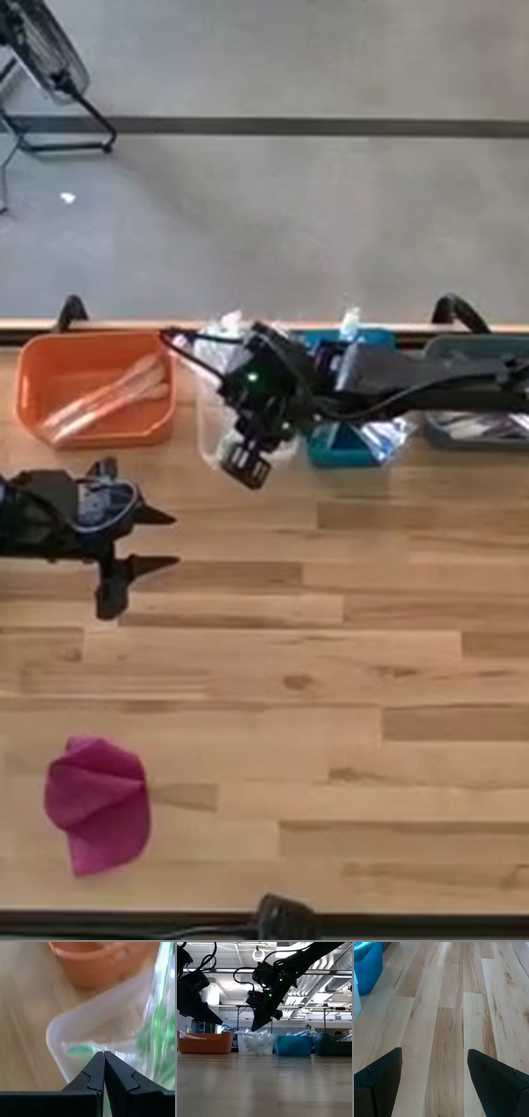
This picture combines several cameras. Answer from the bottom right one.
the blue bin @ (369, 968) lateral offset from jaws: Left 4 inches
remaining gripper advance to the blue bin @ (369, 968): 8 inches
